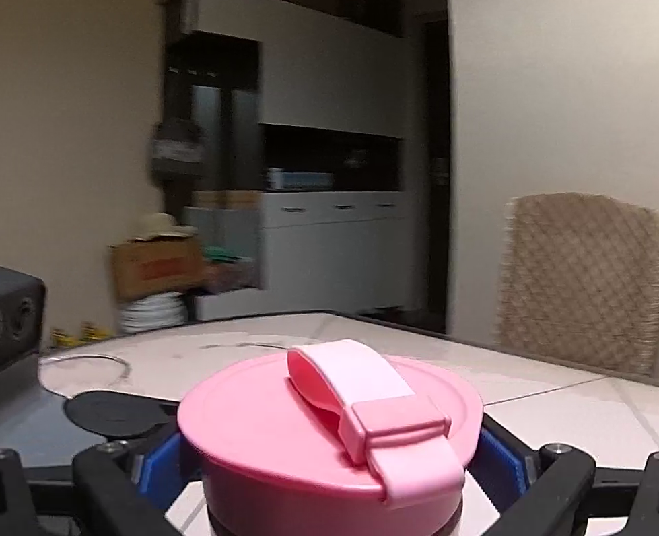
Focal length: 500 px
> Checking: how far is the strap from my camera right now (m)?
Around 0.11 m.
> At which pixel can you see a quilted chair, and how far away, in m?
(586, 283), 1.06 m
